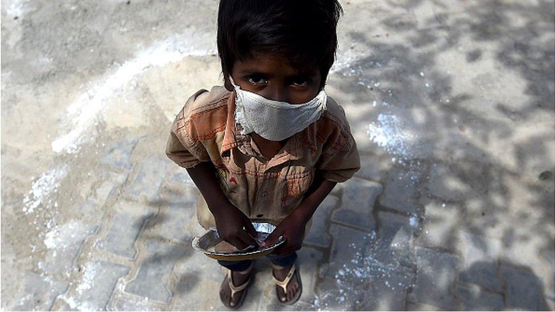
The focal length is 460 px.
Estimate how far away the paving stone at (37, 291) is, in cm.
256.5
